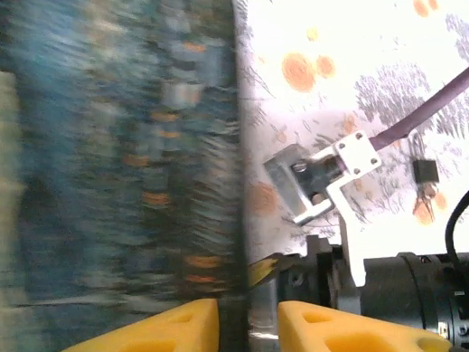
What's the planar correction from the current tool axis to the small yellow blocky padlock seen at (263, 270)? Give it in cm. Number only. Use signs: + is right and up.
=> (0.1, -6.2)
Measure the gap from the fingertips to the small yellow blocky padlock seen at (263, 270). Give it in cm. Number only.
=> 11.2
